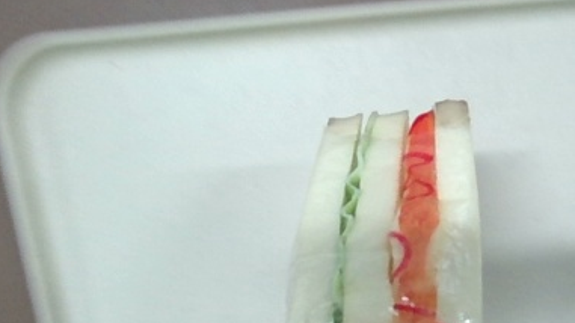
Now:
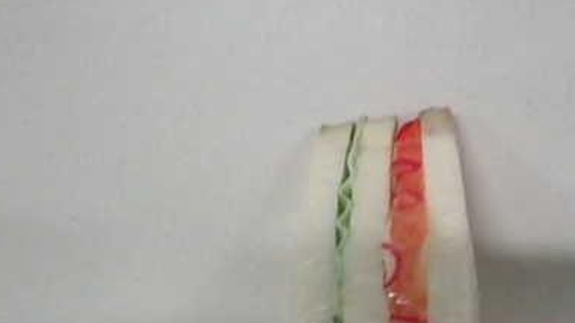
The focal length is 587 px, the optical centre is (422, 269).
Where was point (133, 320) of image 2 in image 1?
out of view
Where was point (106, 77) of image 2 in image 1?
[188, 165]
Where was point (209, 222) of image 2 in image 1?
[274, 264]
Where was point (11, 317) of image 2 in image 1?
out of view
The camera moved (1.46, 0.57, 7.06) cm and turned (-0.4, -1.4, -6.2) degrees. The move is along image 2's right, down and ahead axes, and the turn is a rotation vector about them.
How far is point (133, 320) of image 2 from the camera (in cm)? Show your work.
In image 1: out of view, so can't triangulate
Depth ≈ 22.5 cm
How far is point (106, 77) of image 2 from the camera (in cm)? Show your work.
In image 1: (188, 165)
Lens distortion: small
With the camera's turn undone = (188, 165) rotated by (0.4, 1.4, 6.2) degrees = (217, 138)
Shift in x = 217 - 106 = 111 px
Pixels from centre = 217 - 422 = -205 px
Depth = (focal length × move right - pixels from centre × move ahead) / shift = (587 × 1.46 - (-205) × 7.06) / 111 = (857.02 - (-1447.3)) / 111 = 2304.32 / 111 = 20.8 cm
